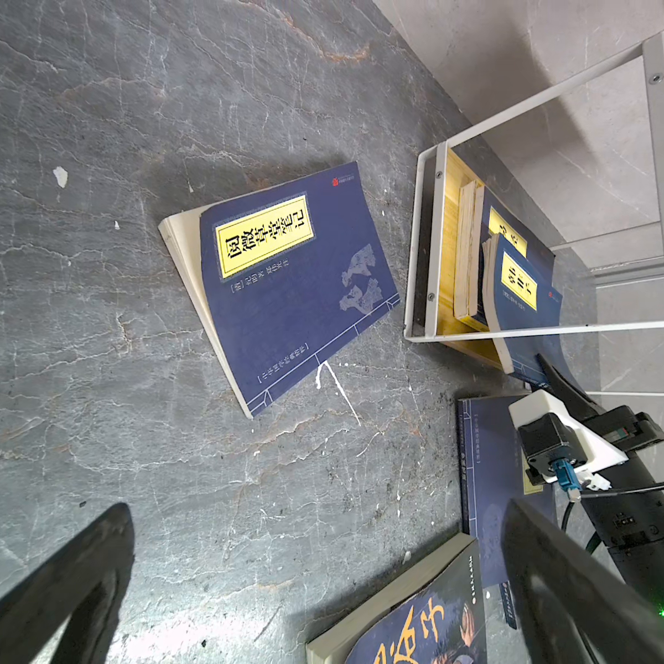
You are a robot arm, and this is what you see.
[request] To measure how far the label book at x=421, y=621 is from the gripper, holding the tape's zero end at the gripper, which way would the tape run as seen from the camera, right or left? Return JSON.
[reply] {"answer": "right"}
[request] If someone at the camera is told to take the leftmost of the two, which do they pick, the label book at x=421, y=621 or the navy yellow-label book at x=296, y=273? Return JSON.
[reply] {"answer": "the navy yellow-label book"}
